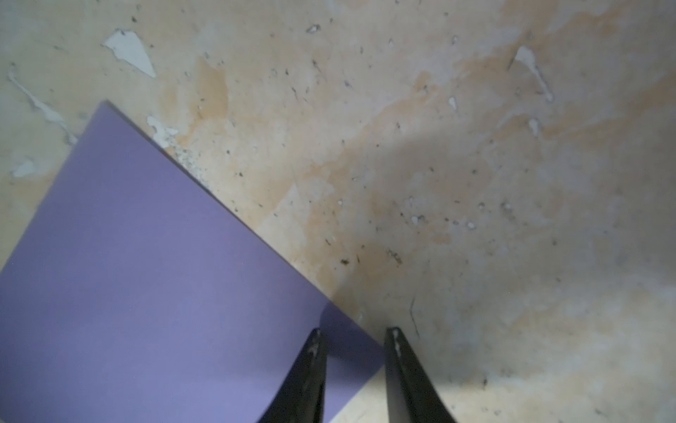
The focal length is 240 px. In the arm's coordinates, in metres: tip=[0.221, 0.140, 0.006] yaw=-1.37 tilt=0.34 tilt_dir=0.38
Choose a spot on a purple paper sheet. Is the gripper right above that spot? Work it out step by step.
Purple paper sheet: at (158, 316)
Where the gripper would land: (349, 338)
Error right in the image ≈ -0.082 m
Error up in the image ≈ 0.005 m
Image right, in the arm's axes = (cos(yaw), sin(yaw)) = (cos(-1.37), sin(-1.37)) = (0.199, -0.980)
Image up, in the arm's axes = (-sin(yaw), cos(yaw)) = (0.980, 0.199)
Move = error right · image right + error up · image up = -0.082 · (0.199, -0.980) + 0.005 · (0.980, 0.199) = (-0.011, 0.081) m
Goal = tip + move = (0.221, 0.140) + (-0.011, 0.081) = (0.210, 0.221) m
Distance to move = √((-0.011)² + 0.081²) = 0.082 m
Lined up (within 0.02 m)? 0.082 ≥ 0.02, so no
